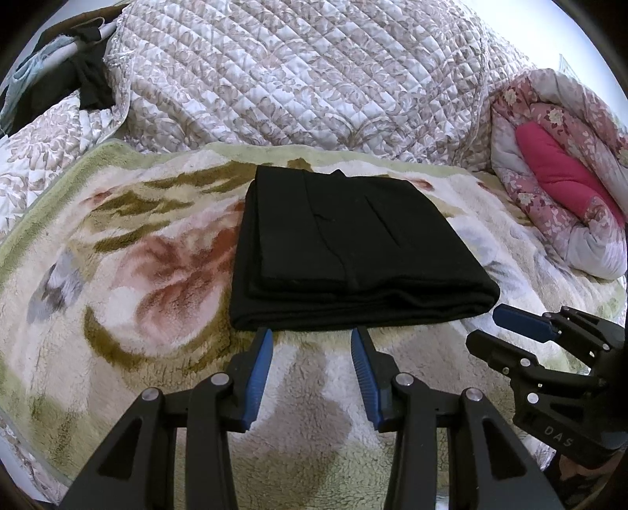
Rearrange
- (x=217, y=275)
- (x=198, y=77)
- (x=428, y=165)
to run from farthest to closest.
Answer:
1. (x=428, y=165)
2. (x=198, y=77)
3. (x=217, y=275)

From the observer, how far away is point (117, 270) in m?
0.167

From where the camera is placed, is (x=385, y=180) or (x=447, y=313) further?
(x=385, y=180)

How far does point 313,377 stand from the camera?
0.135 metres

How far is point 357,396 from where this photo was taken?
5.03 inches

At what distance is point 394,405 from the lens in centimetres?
6.7

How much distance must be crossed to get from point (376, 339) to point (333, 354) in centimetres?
3.2

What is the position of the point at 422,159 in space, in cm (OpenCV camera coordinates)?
(24.9, -24.5, 45.1)

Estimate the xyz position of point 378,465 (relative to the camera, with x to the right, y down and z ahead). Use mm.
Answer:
(38, 110, 98)

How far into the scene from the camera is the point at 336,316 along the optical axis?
15.2cm

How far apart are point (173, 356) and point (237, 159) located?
30.6 centimetres

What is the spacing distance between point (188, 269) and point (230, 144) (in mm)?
273

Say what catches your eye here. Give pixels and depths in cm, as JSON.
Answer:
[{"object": "quilted bedspread", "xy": [298, 74], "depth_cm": 33.9}, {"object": "floral fleece blanket", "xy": [130, 270], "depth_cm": 17.6}]

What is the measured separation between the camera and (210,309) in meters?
0.165

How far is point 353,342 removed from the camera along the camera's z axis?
116 mm

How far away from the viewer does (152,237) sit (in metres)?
0.207

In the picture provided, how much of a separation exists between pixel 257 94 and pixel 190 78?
14.1cm

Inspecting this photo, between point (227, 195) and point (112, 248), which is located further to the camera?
point (227, 195)
